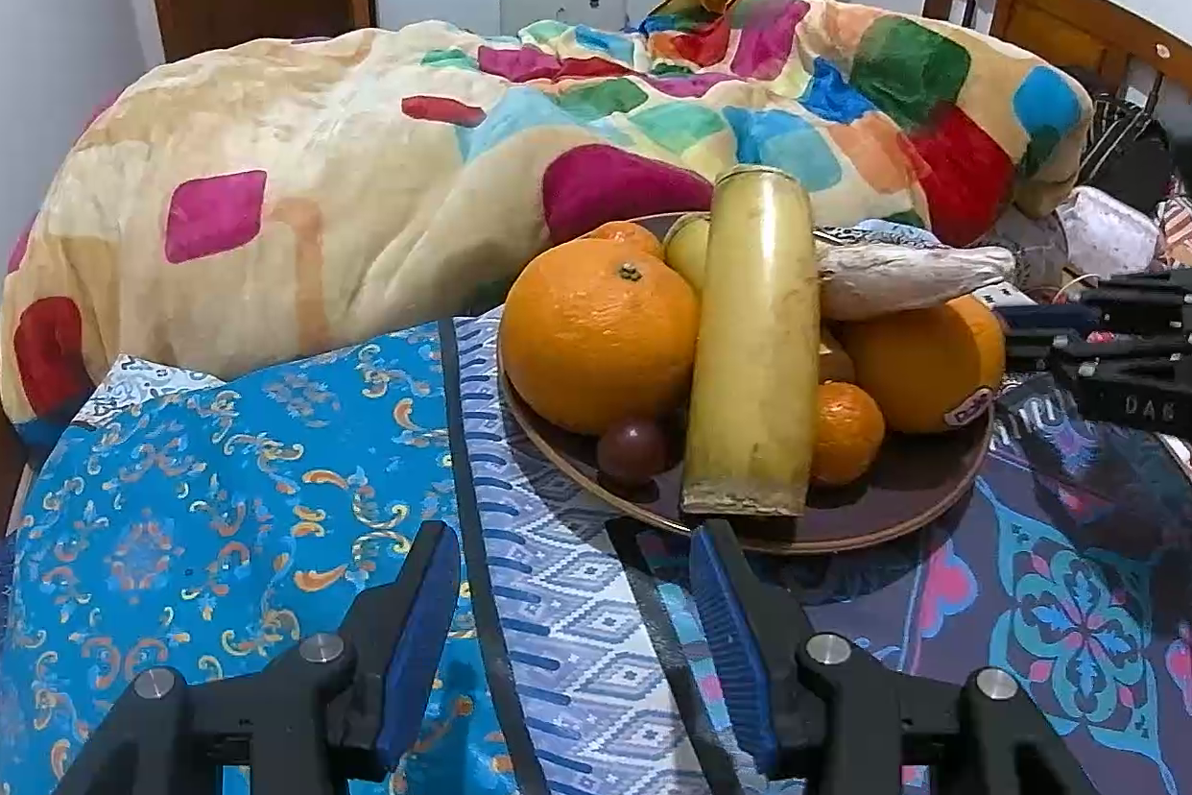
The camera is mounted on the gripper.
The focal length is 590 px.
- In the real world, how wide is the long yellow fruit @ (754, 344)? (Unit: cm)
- 3.3cm
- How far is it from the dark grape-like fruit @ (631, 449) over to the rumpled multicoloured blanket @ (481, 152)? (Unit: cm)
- 32.5cm
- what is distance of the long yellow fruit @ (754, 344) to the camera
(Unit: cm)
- 14.9cm
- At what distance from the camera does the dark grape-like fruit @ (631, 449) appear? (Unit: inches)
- 6.3in
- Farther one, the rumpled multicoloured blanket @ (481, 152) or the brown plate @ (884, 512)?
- the rumpled multicoloured blanket
